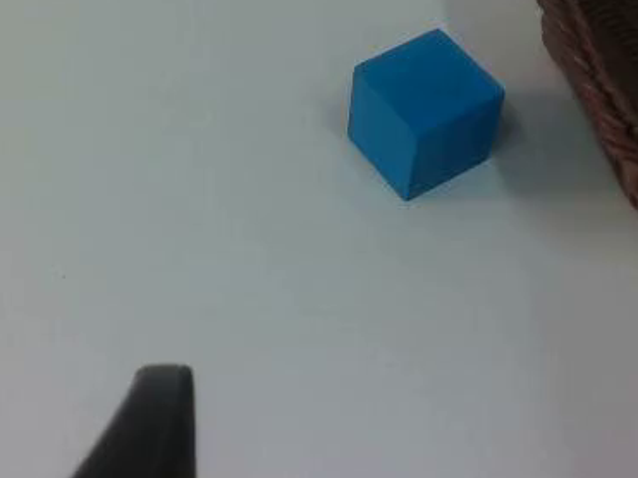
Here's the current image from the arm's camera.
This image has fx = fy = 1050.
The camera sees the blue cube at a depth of 46 cm.
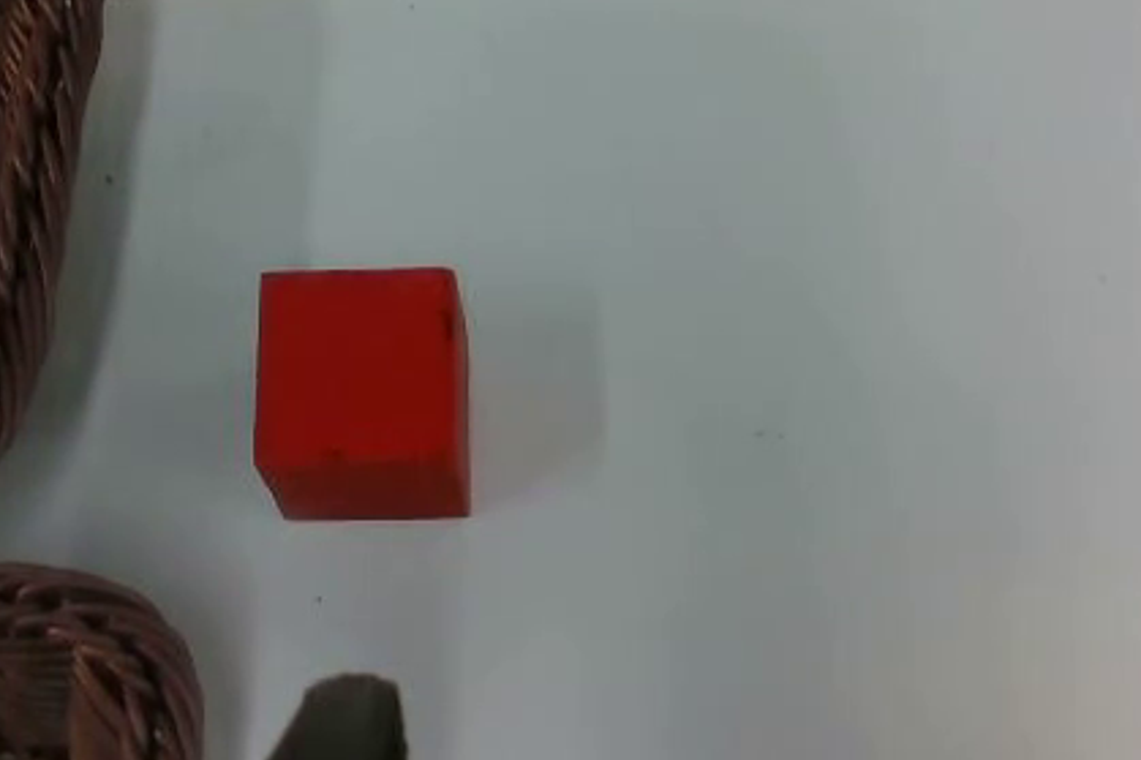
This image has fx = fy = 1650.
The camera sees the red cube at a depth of 39 cm.
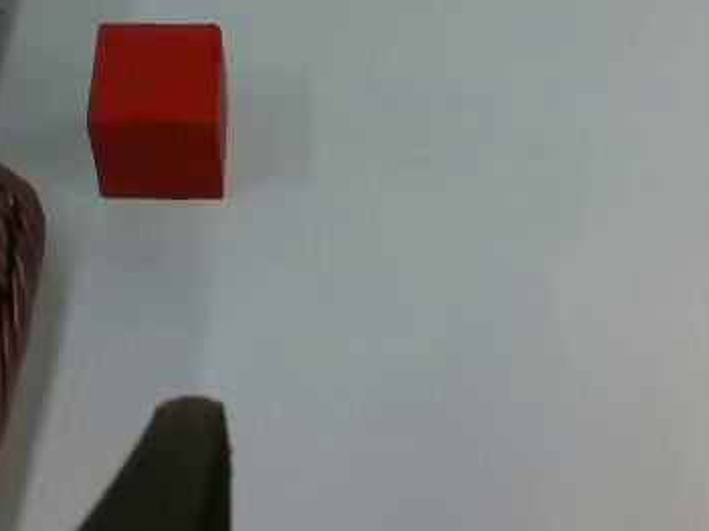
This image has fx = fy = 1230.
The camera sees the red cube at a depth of 45 cm.
